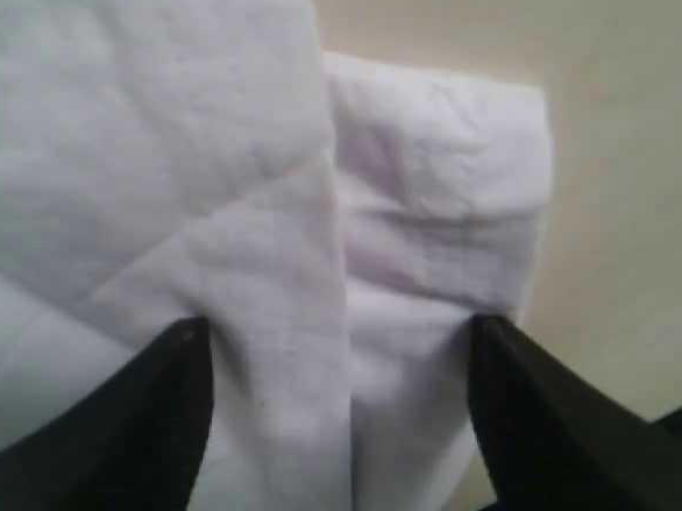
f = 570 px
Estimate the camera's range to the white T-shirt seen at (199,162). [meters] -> Approx. 0.099 metres.
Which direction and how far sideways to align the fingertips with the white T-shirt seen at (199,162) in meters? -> 0.025 metres to the left.
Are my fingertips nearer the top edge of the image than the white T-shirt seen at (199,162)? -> No.
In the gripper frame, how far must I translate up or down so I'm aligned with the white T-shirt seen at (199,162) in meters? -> 0.044 metres up.
